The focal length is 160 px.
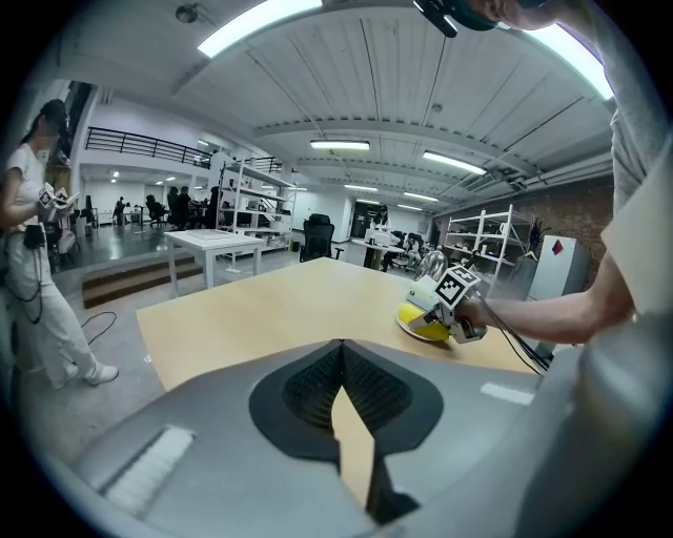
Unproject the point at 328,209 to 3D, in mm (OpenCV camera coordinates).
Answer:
(-322, -1737, 4919)

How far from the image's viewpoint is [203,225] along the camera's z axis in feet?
9.332

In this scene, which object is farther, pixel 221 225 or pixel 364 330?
pixel 221 225

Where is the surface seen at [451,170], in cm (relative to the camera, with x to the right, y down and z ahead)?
(267.8, -220.1, 294.5)

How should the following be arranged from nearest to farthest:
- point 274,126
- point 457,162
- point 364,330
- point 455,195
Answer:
point 364,330 < point 457,162 < point 274,126 < point 455,195

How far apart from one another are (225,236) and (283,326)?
1225 millimetres

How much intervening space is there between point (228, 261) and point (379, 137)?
3.759 m

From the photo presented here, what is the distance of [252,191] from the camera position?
2654 mm

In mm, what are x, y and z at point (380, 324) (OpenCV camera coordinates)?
(115, 169, 412)

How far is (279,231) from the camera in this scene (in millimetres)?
3790

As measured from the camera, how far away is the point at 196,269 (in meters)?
1.881

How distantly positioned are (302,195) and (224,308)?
211.95 inches

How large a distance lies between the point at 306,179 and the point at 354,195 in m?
1.756

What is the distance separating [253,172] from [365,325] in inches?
134.85

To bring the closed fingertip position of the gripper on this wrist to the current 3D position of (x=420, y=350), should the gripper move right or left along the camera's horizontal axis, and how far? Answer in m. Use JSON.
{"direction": "right", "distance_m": 0.182}

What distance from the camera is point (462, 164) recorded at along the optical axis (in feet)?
6.536

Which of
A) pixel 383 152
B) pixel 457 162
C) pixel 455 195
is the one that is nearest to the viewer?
pixel 457 162

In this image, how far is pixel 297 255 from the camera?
3949 millimetres

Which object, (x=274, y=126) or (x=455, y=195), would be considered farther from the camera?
(x=455, y=195)

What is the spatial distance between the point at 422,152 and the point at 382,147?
2.771 feet

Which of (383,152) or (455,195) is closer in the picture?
(383,152)

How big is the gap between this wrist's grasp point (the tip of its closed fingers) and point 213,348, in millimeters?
285

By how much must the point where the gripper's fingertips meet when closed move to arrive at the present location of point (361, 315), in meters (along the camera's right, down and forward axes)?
(0.058, 0.099, 0.332)

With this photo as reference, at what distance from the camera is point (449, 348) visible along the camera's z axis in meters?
0.325

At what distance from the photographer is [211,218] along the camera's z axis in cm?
268.6

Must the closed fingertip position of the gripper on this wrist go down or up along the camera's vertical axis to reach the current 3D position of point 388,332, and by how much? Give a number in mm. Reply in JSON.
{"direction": "down", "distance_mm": 127}

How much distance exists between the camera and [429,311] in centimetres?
33.0
